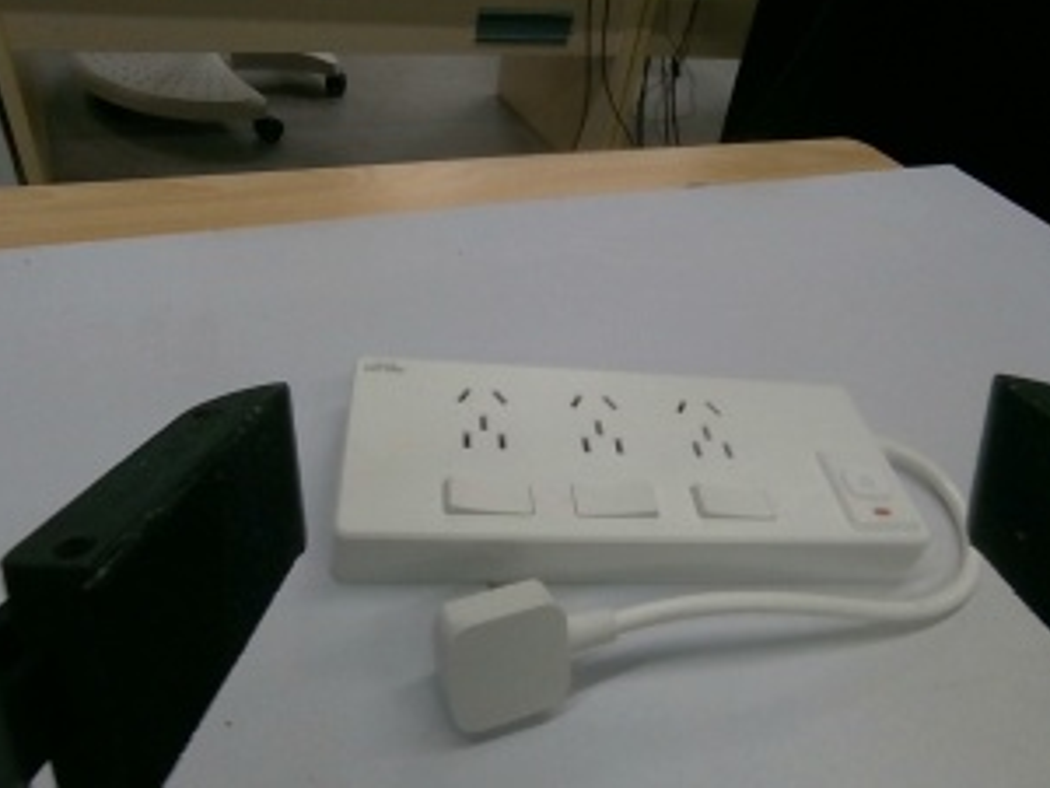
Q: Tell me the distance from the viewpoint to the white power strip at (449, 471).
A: Along the camera's viewing axis, the white power strip at (449, 471) is 25.7 cm out.
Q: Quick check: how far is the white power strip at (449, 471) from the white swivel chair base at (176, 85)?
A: The straight-line distance between the white power strip at (449, 471) and the white swivel chair base at (176, 85) is 177.2 cm.
